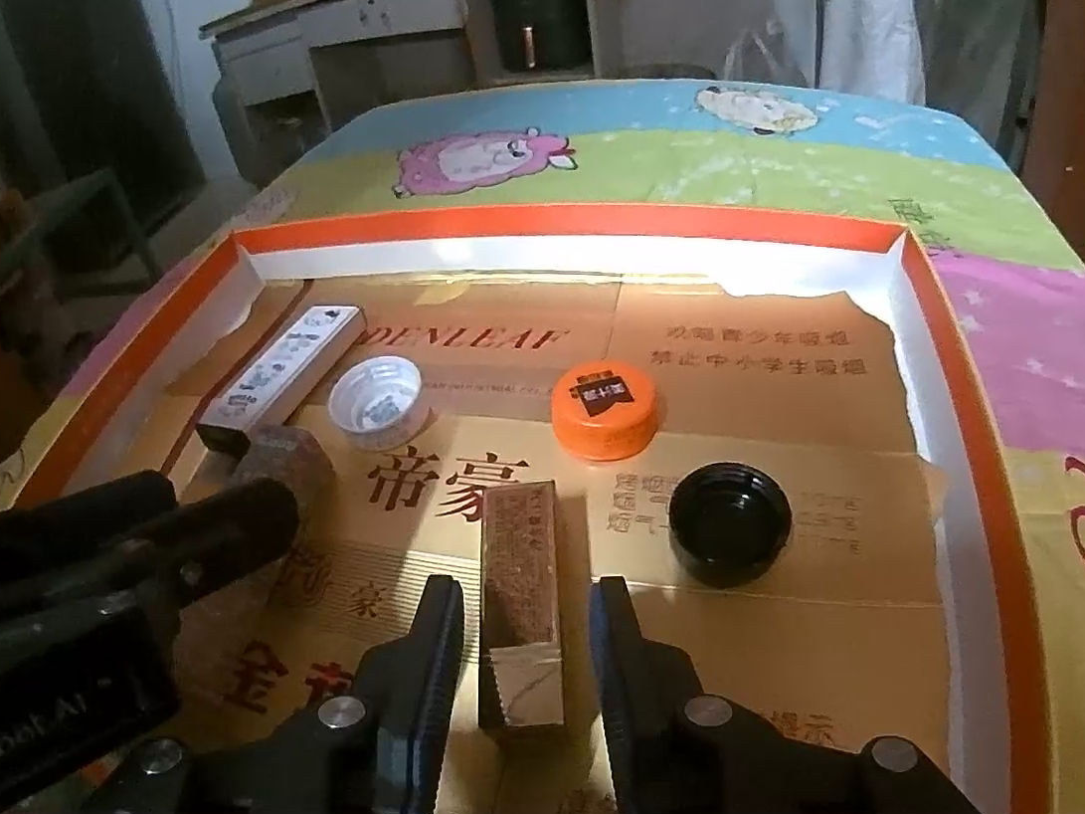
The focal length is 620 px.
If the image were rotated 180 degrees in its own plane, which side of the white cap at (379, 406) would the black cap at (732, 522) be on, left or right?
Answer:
left
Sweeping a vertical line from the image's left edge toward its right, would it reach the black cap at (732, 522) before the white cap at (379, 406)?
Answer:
no
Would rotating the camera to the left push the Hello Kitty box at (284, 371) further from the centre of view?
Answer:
no
